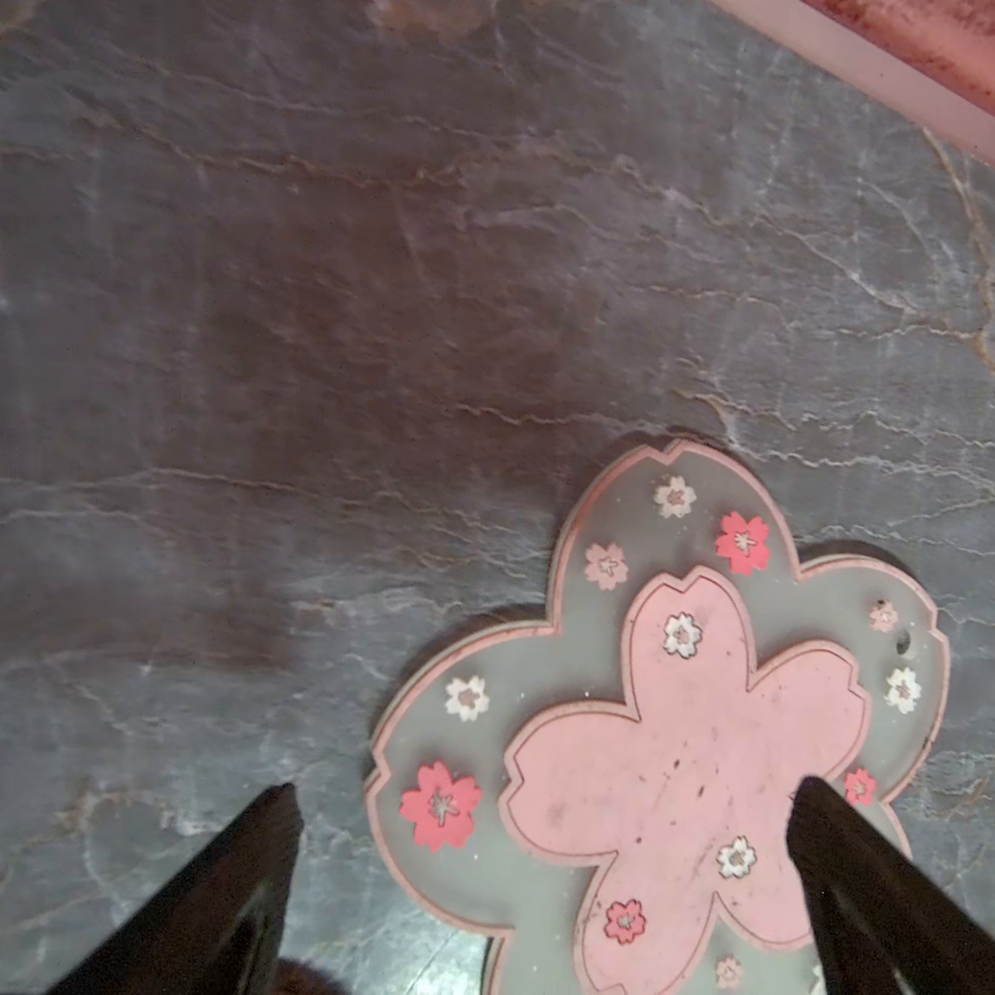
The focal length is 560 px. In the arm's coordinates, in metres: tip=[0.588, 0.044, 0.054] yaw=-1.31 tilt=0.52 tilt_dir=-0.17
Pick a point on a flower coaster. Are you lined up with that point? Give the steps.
Flower coaster: at (597, 751)
Going straight down, the gripper lands at: (503, 731)
Error right in the image ≈ 0.023 m
Error up in the image ≈ -0.006 m
Image right, in the arm's axes = (cos(yaw), sin(yaw)) = (cos(-1.31), sin(-1.31)) = (0.258, -0.966)
Image up, in the arm's axes = (-sin(yaw), cos(yaw)) = (0.966, 0.258)
Move = error right × image right + error up × image up = 0.023 × (0.258, -0.966) + (-0.006) × (0.966, 0.258) = (0.000, -0.024) m
Target = tip + move = (0.588, 0.044) + (0.000, -0.024) = (0.588, 0.020) m
Length of the move = √(0.000² + (-0.024)²) = 0.024 m
Lined up (within 0.02 m)? 0.024 ≥ 0.02, so no
